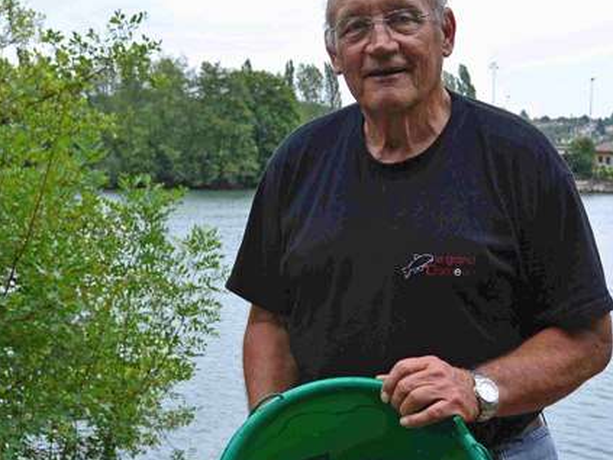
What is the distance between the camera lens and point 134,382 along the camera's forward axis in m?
4.93

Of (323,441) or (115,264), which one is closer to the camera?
(323,441)

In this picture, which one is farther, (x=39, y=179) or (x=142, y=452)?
(x=142, y=452)

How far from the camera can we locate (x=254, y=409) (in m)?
1.84

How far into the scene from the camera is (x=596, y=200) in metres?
75.8

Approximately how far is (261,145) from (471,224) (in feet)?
236

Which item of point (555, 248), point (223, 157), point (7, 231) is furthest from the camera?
point (223, 157)

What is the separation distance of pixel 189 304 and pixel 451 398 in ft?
12.8

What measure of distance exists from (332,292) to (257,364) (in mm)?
323

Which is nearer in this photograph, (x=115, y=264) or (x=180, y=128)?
(x=115, y=264)

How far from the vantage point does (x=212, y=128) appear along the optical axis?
68.0m

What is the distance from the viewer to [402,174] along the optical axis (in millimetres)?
1816

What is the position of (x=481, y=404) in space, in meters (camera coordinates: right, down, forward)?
(0.31, 0.31, 1.62)

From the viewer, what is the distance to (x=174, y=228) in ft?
98.7

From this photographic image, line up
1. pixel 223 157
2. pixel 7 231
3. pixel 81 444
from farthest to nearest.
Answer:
pixel 223 157 > pixel 81 444 > pixel 7 231

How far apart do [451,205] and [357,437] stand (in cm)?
47

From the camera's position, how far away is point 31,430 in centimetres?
410

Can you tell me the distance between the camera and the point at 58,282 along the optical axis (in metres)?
4.02

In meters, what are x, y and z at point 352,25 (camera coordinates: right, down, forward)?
(0.09, -0.41, 1.88)

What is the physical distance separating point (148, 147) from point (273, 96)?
45.2ft

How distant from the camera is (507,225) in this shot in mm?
1724

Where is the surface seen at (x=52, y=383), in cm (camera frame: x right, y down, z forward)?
(-123, 74, 446)

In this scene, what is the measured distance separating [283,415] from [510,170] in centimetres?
62
